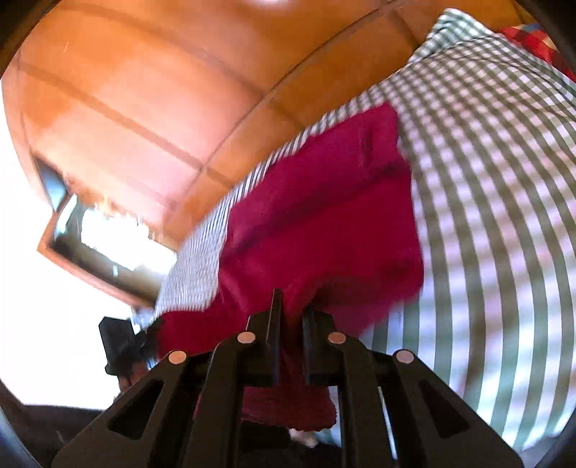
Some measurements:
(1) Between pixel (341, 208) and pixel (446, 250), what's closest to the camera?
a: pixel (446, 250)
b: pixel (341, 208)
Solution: a
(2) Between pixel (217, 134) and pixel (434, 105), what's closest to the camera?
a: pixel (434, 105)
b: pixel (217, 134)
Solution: a
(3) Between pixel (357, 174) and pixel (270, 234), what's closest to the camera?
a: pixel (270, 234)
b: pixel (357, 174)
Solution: b
